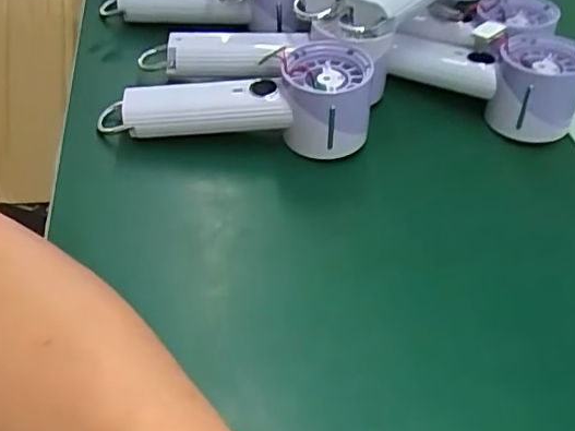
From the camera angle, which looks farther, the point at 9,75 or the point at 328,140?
the point at 9,75

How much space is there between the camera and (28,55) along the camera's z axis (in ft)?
1.765

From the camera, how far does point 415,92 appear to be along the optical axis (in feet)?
1.639

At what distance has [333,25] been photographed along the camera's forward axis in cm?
44.9

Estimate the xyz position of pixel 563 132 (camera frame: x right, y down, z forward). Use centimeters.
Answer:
(20.9, -6.4, 48.4)

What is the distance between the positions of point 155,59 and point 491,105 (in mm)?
263

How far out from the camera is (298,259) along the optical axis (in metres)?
0.392

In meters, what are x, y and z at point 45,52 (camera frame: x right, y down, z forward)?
(-0.221, -0.148, 0.542)

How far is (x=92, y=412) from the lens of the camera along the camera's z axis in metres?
0.230

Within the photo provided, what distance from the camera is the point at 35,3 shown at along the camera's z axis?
0.565 m

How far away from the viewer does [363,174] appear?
17.39 inches

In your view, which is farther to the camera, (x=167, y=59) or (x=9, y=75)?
(x=9, y=75)

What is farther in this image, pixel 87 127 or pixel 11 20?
pixel 11 20

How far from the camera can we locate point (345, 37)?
44.1 centimetres

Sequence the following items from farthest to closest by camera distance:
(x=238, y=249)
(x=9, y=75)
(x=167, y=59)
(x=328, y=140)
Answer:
(x=9, y=75), (x=167, y=59), (x=328, y=140), (x=238, y=249)

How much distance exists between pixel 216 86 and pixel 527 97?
8.77 inches

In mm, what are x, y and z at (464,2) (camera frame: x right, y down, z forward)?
(144, -174, 509)

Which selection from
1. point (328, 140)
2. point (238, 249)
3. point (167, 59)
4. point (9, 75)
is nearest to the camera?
point (238, 249)

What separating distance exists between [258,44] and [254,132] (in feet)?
0.238

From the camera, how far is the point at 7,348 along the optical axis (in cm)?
24.0

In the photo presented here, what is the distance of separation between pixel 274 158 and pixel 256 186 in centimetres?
3.5

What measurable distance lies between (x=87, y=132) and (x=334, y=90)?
0.185 meters

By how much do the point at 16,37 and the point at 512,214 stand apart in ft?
1.471
